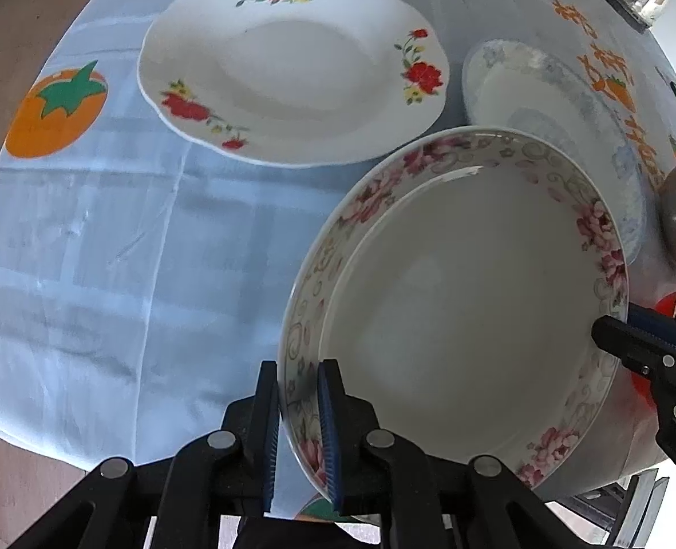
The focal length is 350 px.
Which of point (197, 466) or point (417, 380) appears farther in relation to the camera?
point (417, 380)

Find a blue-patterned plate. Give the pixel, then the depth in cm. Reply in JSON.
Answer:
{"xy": [549, 110], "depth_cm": 21.8}

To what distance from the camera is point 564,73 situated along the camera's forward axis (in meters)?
0.206

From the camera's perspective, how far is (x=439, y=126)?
0.199m

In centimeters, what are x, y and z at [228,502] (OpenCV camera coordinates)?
(-2.2, 4.9, 6.1)

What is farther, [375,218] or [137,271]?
[137,271]

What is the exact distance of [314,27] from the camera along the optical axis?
7.79 inches

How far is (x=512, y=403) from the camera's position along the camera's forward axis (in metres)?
0.152

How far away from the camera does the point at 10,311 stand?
0.445 ft

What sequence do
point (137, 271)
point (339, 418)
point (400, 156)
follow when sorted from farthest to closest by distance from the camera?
point (137, 271)
point (400, 156)
point (339, 418)

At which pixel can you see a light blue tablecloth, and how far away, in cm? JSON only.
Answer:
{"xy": [85, 241], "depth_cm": 15.2}

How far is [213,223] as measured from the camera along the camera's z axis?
0.166m

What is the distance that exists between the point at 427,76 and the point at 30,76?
184.2cm

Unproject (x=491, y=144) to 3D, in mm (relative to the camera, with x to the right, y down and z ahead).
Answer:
(61, -50, 120)

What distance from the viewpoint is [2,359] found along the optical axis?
0.129m

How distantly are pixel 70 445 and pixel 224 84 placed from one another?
0.728 feet

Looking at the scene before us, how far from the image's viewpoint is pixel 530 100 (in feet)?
0.705

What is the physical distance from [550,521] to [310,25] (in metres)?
0.273

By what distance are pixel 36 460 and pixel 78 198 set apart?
1096 mm
